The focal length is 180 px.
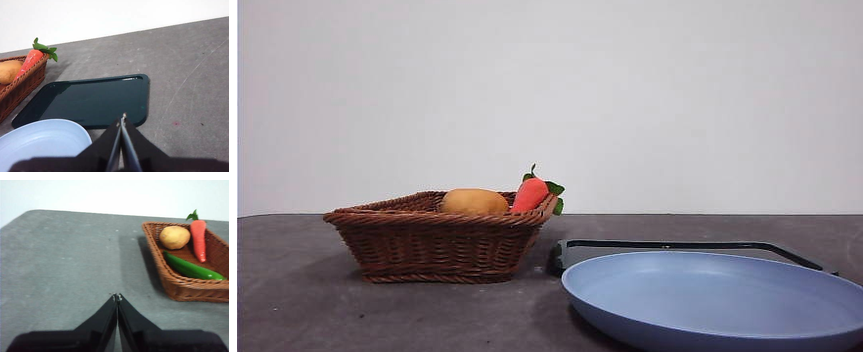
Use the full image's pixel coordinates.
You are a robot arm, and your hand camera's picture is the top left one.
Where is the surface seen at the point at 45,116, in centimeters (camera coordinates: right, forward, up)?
(-13.7, 36.3, -6.2)

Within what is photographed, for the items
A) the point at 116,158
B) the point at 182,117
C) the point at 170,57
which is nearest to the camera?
the point at 116,158

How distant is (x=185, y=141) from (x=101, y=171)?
215mm

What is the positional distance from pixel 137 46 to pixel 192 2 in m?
0.255

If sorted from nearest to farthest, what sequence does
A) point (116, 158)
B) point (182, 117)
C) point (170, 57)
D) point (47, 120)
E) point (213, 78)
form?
point (116, 158), point (182, 117), point (47, 120), point (213, 78), point (170, 57)

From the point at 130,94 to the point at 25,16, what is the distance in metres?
0.617

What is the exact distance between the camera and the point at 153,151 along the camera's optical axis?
0.083m

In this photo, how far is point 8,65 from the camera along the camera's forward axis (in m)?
0.473

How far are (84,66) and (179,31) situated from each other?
1.107ft

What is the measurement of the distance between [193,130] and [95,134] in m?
0.151

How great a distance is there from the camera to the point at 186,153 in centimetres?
23.2

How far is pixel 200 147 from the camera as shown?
234 mm

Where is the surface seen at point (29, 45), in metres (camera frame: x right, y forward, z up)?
(-0.372, 0.807, 0.178)

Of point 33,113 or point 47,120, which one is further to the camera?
point 33,113

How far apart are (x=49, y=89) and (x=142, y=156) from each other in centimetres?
41.6

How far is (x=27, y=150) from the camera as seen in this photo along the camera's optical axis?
30.0cm

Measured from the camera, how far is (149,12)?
657 millimetres

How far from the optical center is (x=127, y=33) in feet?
2.312

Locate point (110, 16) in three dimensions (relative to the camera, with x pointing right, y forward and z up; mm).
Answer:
(-16, 687, 265)

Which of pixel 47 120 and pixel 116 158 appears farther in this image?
pixel 47 120

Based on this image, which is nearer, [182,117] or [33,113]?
[182,117]

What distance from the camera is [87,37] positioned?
0.748m

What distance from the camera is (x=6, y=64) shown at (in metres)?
0.473
